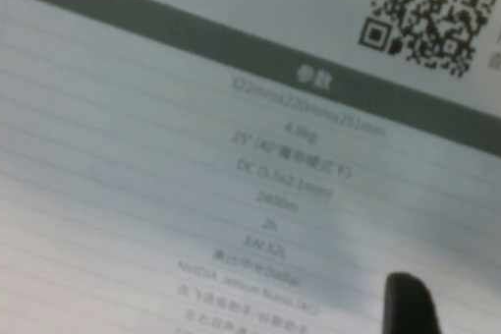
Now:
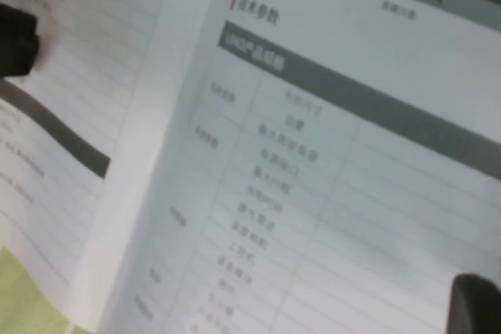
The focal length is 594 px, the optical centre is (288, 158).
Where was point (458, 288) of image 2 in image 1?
on the gripper
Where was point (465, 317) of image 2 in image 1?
on the gripper
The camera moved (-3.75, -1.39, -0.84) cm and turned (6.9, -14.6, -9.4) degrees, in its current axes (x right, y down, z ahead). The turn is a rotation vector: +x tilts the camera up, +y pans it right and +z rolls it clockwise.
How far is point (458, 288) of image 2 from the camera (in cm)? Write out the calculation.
In image 1: it moves with the camera, so can't triangulate
Depth ≈ 10.8 cm
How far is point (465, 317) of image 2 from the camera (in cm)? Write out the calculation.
In image 1: it moves with the camera, so can't triangulate
Depth ≈ 9.7 cm
